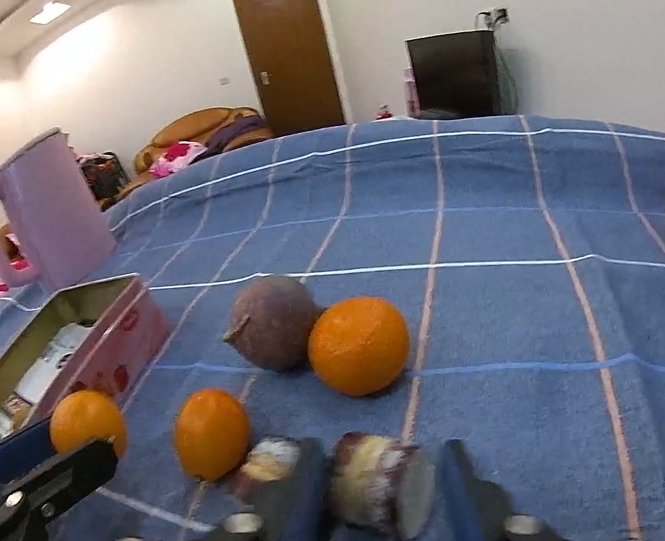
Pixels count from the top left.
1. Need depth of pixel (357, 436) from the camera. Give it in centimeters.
12.1 cm.
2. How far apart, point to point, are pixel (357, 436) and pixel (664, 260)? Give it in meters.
0.243 m.
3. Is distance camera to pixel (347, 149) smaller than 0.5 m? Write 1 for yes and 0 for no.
1
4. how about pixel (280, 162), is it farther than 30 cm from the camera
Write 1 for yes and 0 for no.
1
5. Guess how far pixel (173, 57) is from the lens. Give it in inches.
138.8 in.
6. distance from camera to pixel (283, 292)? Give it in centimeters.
18.2 cm.
